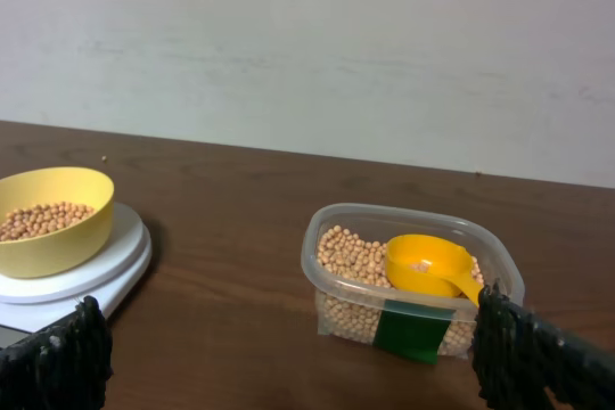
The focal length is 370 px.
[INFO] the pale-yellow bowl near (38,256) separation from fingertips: 9.9 inches
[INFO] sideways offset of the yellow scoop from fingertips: 4.6 inches to the right
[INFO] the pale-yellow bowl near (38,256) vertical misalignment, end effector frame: 3.0 inches down
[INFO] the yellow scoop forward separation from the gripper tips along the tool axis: 7.1 inches
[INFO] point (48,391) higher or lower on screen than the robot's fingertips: lower
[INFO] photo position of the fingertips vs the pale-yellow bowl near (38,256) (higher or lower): lower
